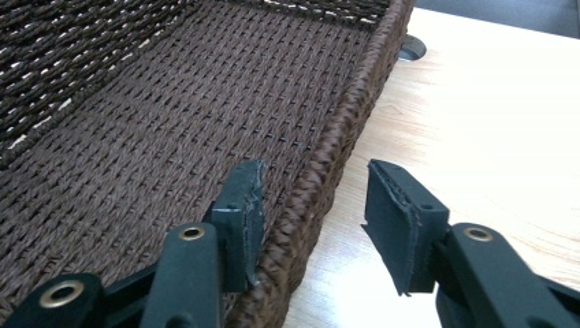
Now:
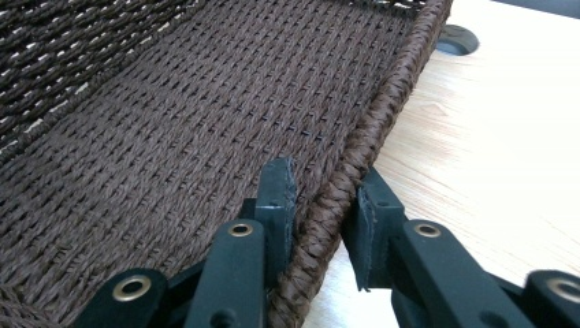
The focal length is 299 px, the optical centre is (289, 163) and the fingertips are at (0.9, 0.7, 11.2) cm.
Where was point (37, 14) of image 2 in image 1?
[22, 34]
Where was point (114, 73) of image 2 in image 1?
[97, 88]
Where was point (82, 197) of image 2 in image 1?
[70, 208]
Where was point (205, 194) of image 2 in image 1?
[191, 200]
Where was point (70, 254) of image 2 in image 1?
[61, 263]
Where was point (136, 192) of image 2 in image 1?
[123, 201]
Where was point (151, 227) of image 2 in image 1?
[140, 233]
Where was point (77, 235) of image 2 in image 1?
[67, 245]
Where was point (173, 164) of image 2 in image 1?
[158, 173]
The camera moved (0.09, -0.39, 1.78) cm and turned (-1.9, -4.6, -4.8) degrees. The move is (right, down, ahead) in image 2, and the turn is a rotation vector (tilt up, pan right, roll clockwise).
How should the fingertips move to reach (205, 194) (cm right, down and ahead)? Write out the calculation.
In image 1: (191, 200)
Lens distortion: small, but the point shifts too little to triangulate reliably
Depth by eye ~ 17.8 cm
Right of the camera = (x - centre x) * depth / focal length = (205 - 289) * 17.8 / 299 = -5.0 cm
Down from the camera = (y - centre y) * depth / focal length = (194 - 163) * 17.8 / 299 = 1.8 cm
From the fingertips = (right, down, depth) - fingertips = (-5.0, 1.8, 17.8) - (0.9, 0.7, 11.2) = (-5.9, 1.1, 6.6) cm
Between the fingers? no
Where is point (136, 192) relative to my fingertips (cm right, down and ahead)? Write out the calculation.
In image 1: (123, 201)
Lens distortion: small
Corrected for the turn = (123, 201) rotated by (1.9, 4.6, 4.8) degrees = (151, 177)
Shift in x = 151 - 136 = 15 px
Pixels from centre = 151 - 289 = -138 px
Depth = (focal length * move right - pixels from centre * move ahead) / shift = (299 * 0.09 - (-138) * 1.78) / 15 = (26.91 - (-245.64)) / 15 = 272.55 / 15 = 18.2 cm
Right of the camera = (x - centre x) * depth / focal length = (136 - 289) * 18.2 / 299 = -9.3 cm
Down from the camera = (y - centre y) * depth / focal length = (192 - 163) * 18.2 / 299 = 1.8 cm
From the fingertips = (right, down, depth) - fingertips = (-9.3, 1.8, 18.2) - (0.9, 0.7, 11.2) = (-10.2, 1.1, 7.0) cm
Between the fingers? no
